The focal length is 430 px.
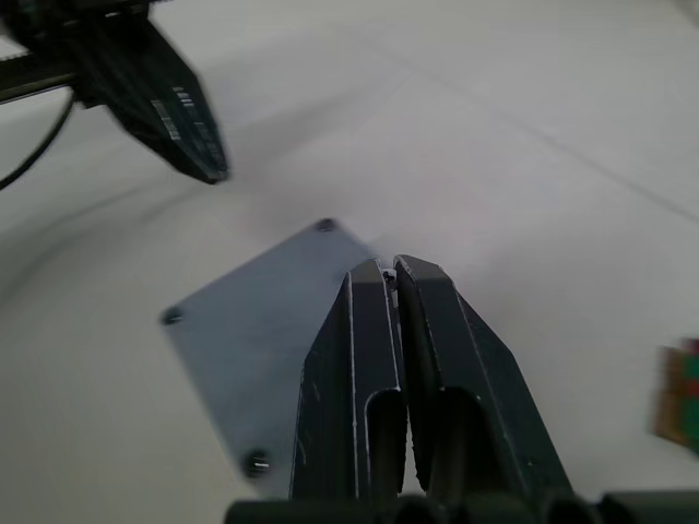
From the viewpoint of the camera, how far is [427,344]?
6.6 cm

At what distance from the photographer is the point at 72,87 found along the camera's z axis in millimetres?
165

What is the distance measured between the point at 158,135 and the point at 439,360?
0.435ft

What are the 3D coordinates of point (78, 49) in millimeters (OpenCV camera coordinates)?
(-99, -77, 153)

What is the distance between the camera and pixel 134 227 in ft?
0.81

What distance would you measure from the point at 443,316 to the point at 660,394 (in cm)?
15.3

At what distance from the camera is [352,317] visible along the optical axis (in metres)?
0.07

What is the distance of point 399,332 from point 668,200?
0.25 metres

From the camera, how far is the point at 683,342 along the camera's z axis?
0.18 metres

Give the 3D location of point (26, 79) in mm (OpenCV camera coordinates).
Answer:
(-119, -67, 155)

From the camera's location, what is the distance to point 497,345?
0.07m

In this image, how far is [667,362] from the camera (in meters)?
0.18

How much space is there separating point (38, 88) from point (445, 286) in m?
0.17

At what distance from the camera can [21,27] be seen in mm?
154

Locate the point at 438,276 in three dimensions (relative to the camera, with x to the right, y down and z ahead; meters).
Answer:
(0.017, 0.003, 0.079)

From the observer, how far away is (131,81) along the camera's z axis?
0.492 feet

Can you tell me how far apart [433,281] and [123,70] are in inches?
5.54
